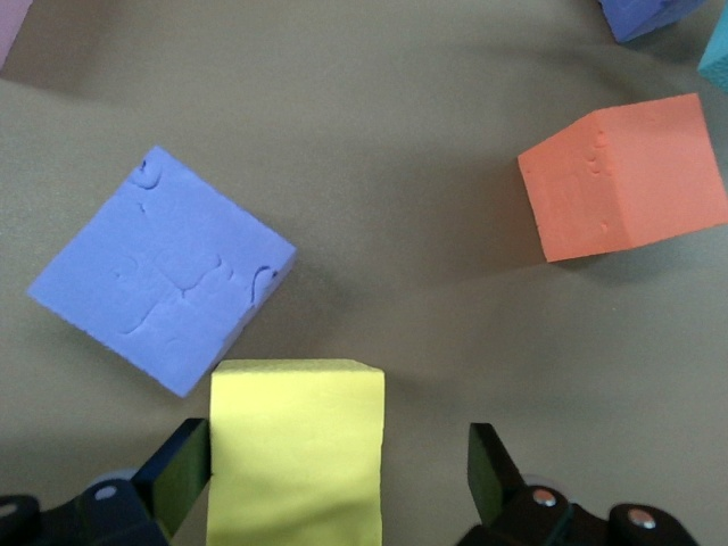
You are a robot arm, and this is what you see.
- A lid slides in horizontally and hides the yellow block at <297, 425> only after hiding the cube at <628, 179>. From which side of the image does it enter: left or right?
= right
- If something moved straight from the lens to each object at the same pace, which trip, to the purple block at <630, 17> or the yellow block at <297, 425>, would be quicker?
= the yellow block
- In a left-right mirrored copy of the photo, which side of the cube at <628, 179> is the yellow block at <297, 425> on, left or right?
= right
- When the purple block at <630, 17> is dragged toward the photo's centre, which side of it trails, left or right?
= right
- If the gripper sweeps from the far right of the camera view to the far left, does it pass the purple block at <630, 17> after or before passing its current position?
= before
